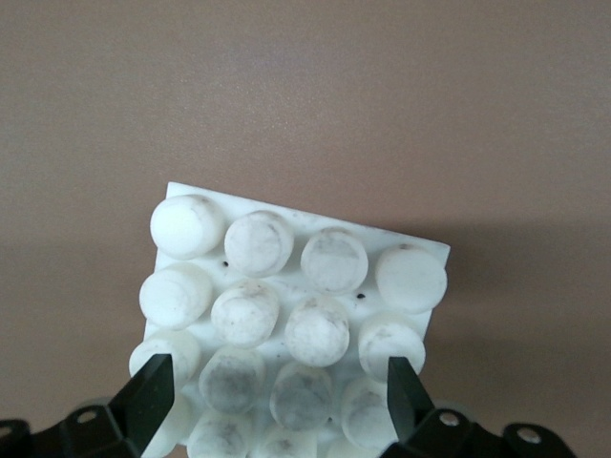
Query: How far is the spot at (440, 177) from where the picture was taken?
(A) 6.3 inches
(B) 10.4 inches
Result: A
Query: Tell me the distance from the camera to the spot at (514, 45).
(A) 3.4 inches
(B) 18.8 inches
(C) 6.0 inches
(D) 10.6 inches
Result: C
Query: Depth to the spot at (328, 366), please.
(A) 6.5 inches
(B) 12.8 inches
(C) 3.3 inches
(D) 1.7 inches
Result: A
